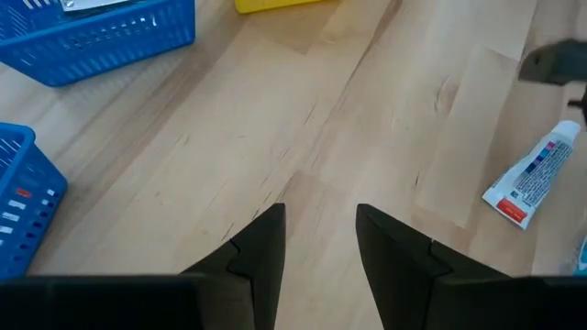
Tell me the distance from the viewpoint to the surface at (253,258). (in inches) Answer in JSON. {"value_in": 2.6}
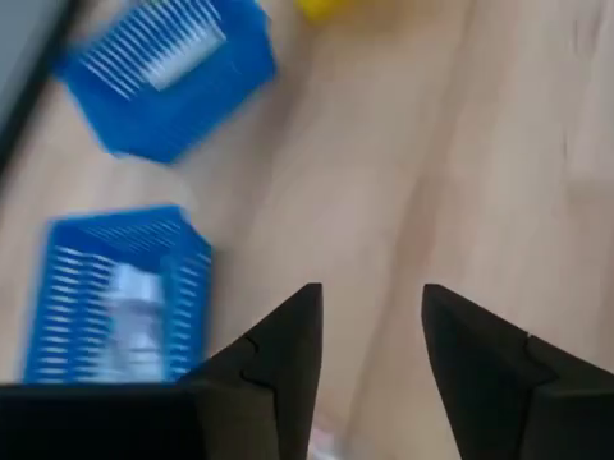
Tell me the distance from the viewpoint to the surface at (193,56). (in inches) Answer in JSON. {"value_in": 14.4}
